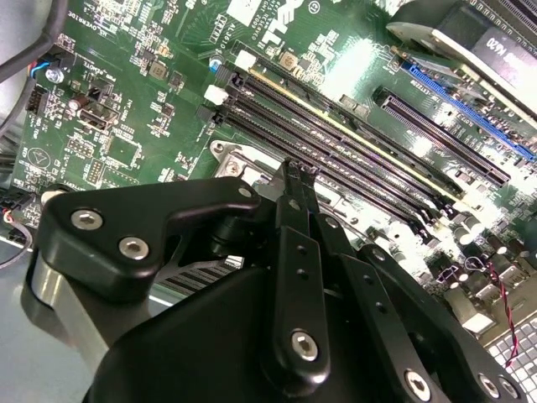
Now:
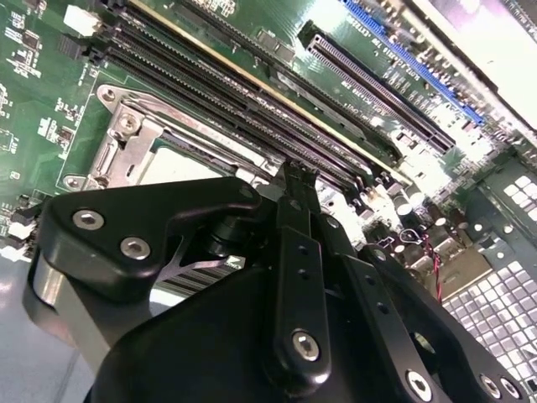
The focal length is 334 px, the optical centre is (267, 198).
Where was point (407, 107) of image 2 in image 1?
[465, 149]
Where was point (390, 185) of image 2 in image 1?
[454, 217]
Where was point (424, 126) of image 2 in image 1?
[481, 163]
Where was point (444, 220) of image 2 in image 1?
[505, 249]
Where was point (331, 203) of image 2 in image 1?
[396, 235]
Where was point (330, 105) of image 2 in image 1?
[399, 149]
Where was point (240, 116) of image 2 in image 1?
[322, 161]
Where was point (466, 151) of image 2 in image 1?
[519, 185]
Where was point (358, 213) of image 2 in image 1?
[425, 242]
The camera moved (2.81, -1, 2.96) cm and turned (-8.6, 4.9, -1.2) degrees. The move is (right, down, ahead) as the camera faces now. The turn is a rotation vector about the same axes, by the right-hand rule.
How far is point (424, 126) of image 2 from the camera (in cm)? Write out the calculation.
Same point in image 1: (481, 163)
Lens distortion: small
Corrected for the turn = (481, 163) rotated by (8.6, -4.9, 1.2) degrees = (449, 118)
Disparity in x = 449 - 424 = 25 px
Pixels from centre = 449 - 267 = 182 px
Depth = (focal length × move right - pixels from centre × move ahead) / disparity = (334 × 2.81 - 182 × 2.96) / 25 = (938.54 - 538.72) / 25 = 399.82 / 25 = 16.0 cm
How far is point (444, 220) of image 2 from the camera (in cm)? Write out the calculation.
Same point in image 1: (505, 249)
Lens distortion: small
Corrected for the turn = (505, 249) rotated by (8.6, -4.9, 1.2) degrees = (461, 201)
Disparity in y = 201 - 220 = -19 px
Pixels from centre = 201 - 198 = 3 px
Depth = (focal length × move down - pixels from centre × move ahead) / disparity = (334 × (-1) - 3 × 2.96) / (-19) = (-334 - 8.88) / (-19) = -342.88 / (-19) = 18.0 cm
